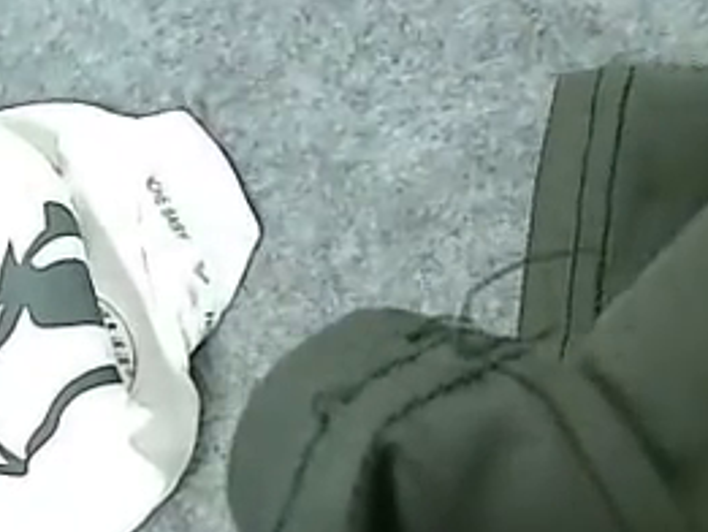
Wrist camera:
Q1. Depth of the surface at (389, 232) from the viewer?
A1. 304 mm

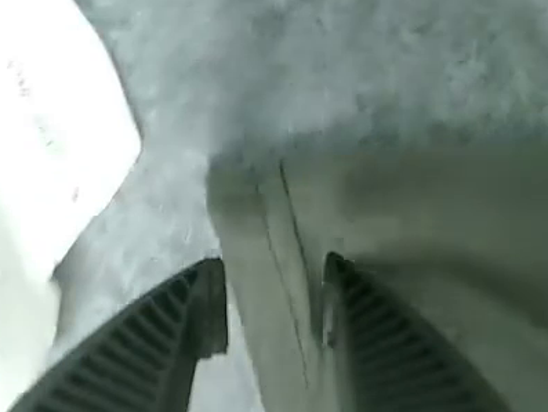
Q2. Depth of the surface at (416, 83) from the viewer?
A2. 143 mm

